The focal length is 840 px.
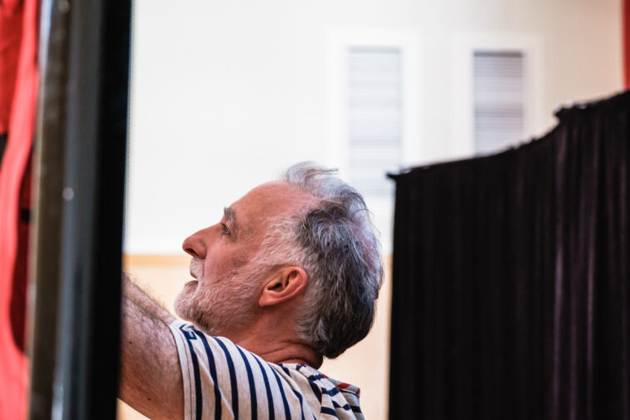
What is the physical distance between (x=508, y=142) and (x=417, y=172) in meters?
1.29

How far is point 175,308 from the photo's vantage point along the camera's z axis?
1.64m

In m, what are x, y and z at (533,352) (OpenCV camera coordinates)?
(0.73, 0.48, 2.83)

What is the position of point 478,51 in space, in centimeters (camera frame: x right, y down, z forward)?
(89, -87, 461)

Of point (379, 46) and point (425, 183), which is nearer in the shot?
point (425, 183)

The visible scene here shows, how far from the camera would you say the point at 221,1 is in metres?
4.45

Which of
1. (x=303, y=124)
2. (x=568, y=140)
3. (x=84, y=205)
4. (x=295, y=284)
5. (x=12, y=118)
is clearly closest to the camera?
(x=84, y=205)

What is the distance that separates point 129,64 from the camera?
0.46m

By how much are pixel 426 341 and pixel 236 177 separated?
1482 millimetres

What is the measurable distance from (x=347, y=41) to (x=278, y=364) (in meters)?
3.41

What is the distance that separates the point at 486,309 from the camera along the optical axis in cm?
309

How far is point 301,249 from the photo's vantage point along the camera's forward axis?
4.88 ft

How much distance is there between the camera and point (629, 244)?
2313 millimetres

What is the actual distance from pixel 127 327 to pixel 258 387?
0.28m

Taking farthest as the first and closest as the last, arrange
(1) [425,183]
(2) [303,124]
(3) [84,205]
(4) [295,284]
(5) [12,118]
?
1. (2) [303,124]
2. (1) [425,183]
3. (4) [295,284]
4. (5) [12,118]
5. (3) [84,205]

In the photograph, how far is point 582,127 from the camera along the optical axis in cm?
249

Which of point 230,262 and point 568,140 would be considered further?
point 568,140

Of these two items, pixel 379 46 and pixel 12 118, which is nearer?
pixel 12 118

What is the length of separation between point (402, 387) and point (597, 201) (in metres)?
1.37

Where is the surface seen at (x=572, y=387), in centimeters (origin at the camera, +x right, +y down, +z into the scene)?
(76, 52, 248)

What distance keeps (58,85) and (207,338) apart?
67 centimetres

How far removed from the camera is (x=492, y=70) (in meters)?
4.61

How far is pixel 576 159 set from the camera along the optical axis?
2.52 meters
